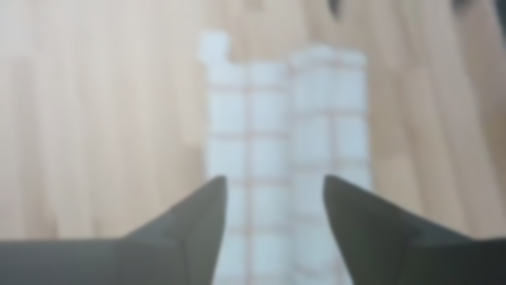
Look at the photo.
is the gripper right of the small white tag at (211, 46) Yes.
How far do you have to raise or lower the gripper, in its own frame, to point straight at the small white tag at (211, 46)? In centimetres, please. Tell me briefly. About 6.3 cm up.
